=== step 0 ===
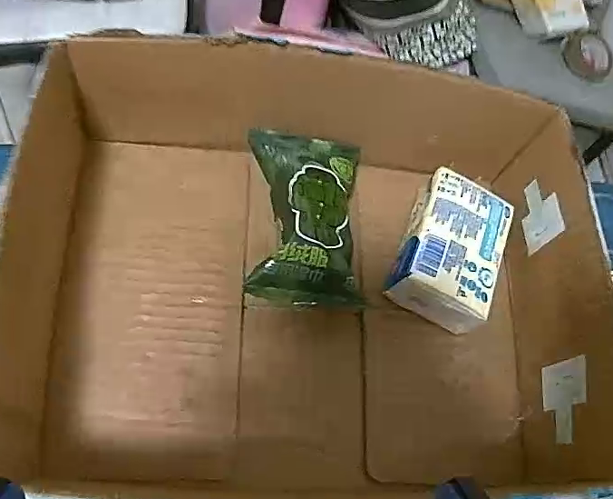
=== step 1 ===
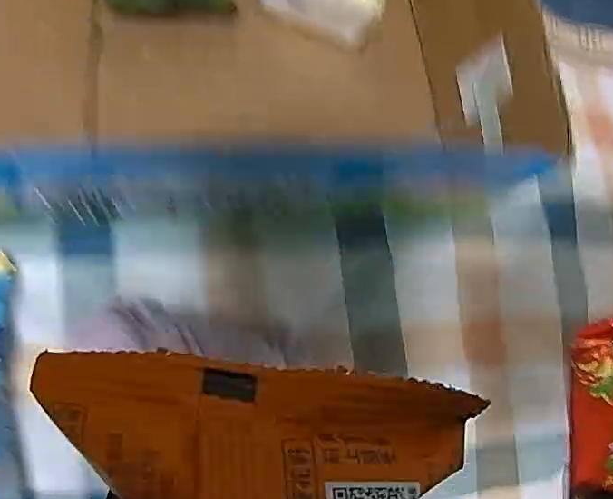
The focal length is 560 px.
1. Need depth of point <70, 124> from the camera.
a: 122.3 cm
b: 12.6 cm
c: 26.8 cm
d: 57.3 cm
c
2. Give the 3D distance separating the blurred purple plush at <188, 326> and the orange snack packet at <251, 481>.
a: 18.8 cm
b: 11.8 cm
a
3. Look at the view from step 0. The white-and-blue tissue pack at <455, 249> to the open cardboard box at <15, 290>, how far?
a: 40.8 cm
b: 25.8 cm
b
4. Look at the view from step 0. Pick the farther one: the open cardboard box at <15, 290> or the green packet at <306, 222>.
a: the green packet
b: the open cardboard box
a
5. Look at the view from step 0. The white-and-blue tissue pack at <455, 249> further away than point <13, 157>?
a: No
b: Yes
b
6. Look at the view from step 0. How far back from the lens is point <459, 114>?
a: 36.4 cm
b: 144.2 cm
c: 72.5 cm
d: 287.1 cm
a
